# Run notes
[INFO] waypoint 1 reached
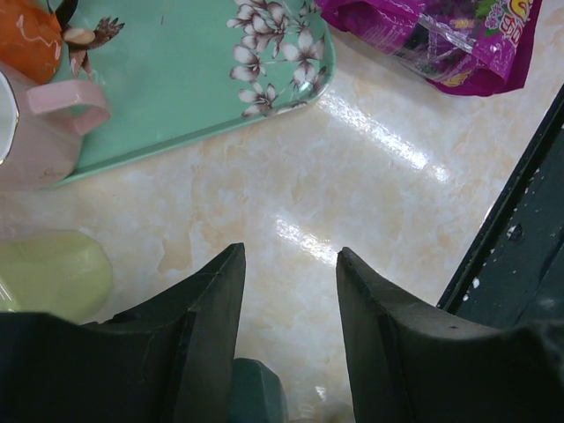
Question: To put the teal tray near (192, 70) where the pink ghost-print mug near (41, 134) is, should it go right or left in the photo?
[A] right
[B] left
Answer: [B] left

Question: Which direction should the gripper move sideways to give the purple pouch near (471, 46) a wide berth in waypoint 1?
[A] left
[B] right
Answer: [A] left

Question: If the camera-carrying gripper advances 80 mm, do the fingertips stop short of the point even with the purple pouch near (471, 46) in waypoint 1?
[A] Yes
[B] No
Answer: [A] Yes

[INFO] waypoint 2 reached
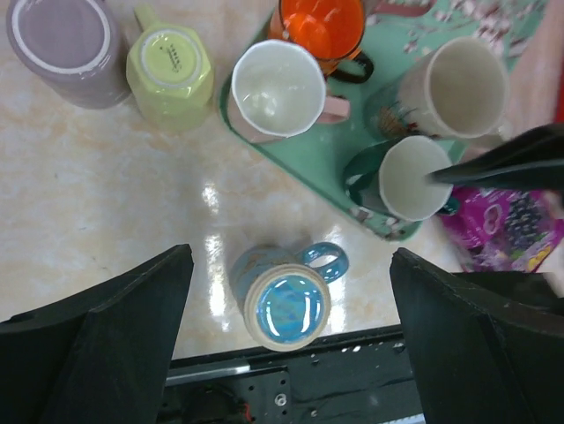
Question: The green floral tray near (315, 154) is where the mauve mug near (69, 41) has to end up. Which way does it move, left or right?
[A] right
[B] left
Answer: [A] right

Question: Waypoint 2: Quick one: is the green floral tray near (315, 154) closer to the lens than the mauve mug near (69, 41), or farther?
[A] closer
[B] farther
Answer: [B] farther

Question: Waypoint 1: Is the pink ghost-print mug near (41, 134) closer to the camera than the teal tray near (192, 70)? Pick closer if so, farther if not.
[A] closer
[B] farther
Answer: [A] closer

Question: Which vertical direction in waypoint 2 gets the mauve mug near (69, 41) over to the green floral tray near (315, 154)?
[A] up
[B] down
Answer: [B] down

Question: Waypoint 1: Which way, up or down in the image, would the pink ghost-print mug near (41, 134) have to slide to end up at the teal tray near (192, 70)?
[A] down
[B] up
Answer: [B] up

